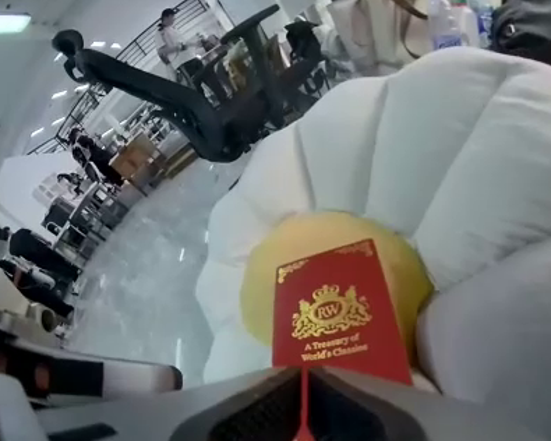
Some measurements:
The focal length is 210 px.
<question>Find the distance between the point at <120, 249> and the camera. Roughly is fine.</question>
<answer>Depth: 2.28m.</answer>
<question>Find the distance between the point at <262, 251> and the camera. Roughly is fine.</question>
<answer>Depth: 0.47m.</answer>
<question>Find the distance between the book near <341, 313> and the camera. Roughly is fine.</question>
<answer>Depth: 0.24m.</answer>
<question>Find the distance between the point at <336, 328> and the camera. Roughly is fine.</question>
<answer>Depth: 0.23m.</answer>
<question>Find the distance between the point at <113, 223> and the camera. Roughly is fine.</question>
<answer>Depth: 3.30m.</answer>
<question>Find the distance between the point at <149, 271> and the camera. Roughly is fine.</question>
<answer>Depth: 1.42m.</answer>
